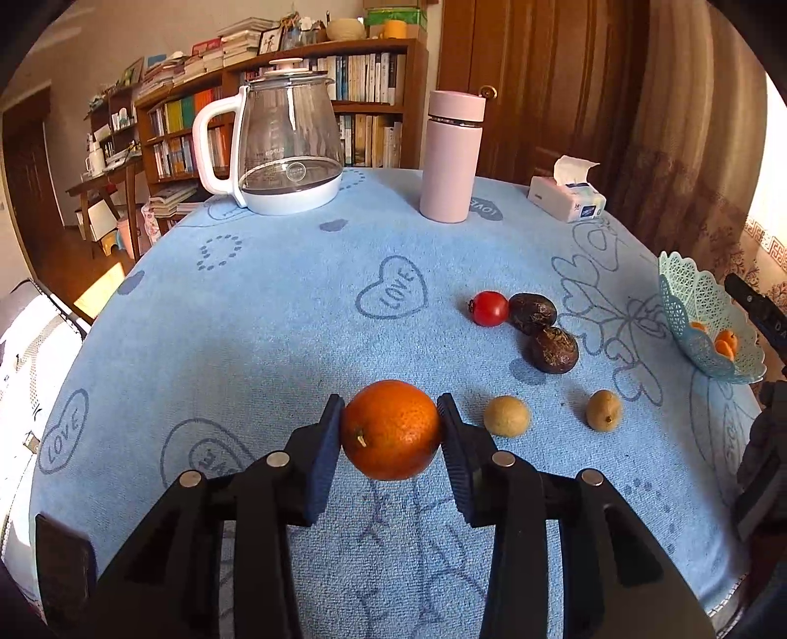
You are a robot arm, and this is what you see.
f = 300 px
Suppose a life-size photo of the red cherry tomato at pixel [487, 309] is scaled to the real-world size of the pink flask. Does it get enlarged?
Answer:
yes
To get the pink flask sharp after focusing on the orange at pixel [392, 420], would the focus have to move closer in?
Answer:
no
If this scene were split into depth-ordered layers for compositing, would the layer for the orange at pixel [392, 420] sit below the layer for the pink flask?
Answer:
no
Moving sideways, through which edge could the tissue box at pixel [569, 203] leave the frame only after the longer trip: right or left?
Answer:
left
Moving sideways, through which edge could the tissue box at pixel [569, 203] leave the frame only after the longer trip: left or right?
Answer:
left
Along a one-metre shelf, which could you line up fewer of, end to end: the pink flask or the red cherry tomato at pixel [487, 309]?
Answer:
the pink flask
